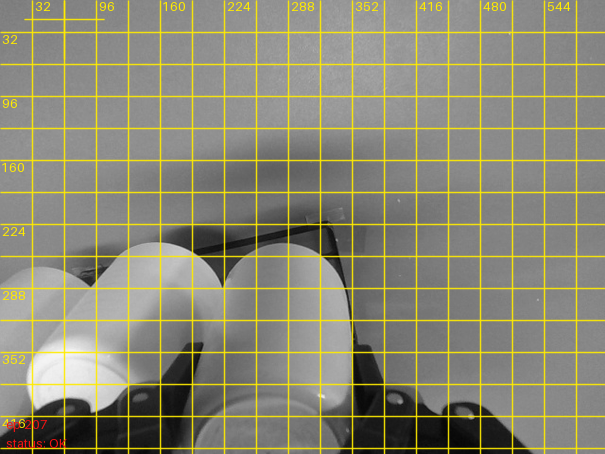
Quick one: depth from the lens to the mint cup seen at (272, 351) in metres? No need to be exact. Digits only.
0.12

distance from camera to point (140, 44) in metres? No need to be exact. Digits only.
0.26

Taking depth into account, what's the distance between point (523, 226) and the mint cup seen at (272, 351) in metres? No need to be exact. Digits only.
0.25

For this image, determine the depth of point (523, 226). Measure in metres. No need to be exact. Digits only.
0.29

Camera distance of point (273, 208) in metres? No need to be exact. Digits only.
0.29

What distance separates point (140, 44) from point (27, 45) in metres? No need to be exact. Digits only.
0.08

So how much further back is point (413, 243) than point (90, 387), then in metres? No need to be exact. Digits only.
0.14

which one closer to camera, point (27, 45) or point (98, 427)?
point (98, 427)

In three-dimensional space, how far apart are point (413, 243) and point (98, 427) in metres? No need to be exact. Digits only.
0.24

